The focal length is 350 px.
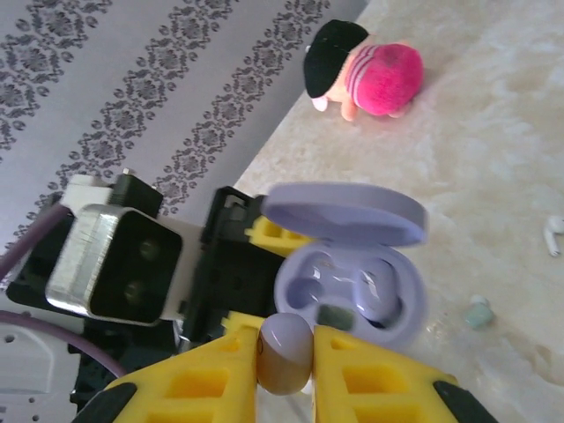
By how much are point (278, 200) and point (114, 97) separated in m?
0.52

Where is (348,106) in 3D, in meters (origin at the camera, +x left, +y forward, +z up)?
(-0.088, 0.468, 0.143)

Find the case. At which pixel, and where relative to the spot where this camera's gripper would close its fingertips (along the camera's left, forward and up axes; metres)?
(352, 286), offset (-0.024, 0.030, 0.009)

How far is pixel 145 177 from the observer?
604 mm

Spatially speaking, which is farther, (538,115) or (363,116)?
(363,116)

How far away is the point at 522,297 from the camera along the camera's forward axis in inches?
10.61

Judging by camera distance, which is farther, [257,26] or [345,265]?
[257,26]

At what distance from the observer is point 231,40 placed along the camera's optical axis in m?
0.59

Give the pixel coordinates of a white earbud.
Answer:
(552, 231)

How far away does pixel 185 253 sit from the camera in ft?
0.59

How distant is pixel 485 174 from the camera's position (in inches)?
13.15

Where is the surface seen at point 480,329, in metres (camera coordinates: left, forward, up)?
(-0.161, 0.278, -0.096)

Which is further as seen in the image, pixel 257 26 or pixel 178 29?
pixel 257 26

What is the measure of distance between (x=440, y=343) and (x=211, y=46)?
544 millimetres

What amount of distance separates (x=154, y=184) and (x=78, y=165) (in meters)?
0.12

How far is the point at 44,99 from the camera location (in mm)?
491

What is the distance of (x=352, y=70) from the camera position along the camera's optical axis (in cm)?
44.5

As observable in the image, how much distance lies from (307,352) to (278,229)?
85 mm

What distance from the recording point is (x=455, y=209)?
33.9 centimetres
